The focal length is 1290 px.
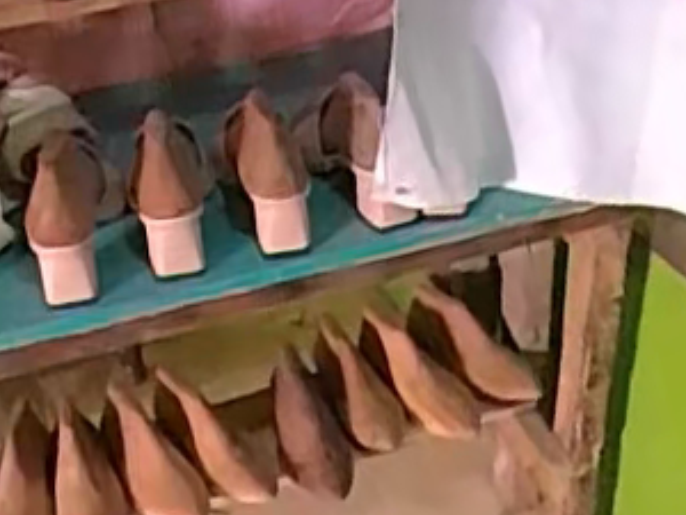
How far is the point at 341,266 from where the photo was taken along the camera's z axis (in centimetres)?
123.8

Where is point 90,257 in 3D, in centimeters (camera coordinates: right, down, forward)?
(-22.9, 0.0, 116.3)

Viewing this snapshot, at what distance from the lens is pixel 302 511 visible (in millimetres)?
1799

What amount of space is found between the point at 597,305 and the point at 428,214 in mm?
312

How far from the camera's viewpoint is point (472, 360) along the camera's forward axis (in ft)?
5.274

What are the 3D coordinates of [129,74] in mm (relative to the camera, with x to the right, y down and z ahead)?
(-282, -241, 1701)

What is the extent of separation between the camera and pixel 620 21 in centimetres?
130.2

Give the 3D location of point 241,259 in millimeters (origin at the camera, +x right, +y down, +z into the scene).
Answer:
(-97, 2, 1220)

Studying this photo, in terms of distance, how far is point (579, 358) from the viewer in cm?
150.1

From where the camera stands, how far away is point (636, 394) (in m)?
1.513

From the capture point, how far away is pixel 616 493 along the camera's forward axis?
1.574m

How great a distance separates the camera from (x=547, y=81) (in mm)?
1382

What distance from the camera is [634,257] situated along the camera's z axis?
1393 millimetres

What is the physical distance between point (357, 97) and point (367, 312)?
1.635 feet

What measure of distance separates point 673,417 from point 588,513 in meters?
0.185

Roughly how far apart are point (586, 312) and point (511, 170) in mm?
188
